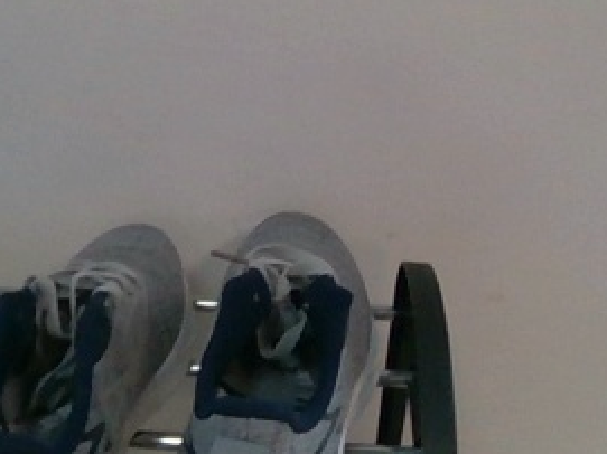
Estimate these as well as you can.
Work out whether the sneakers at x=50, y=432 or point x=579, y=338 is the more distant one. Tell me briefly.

Point x=579, y=338, by depth.

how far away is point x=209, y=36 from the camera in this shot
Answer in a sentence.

I'd estimate 53.1 cm.

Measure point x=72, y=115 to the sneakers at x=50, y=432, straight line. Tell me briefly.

Straight line: 24.2 cm.

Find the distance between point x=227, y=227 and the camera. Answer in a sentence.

The depth is 59.4 cm.

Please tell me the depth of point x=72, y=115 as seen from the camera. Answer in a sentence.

It's roughly 55.5 cm from the lens.

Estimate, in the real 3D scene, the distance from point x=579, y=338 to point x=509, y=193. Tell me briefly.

Around 13.0 cm.

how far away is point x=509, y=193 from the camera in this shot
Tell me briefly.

Approximately 58.5 cm.

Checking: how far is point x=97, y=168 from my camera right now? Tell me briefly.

Roughly 57.3 cm.

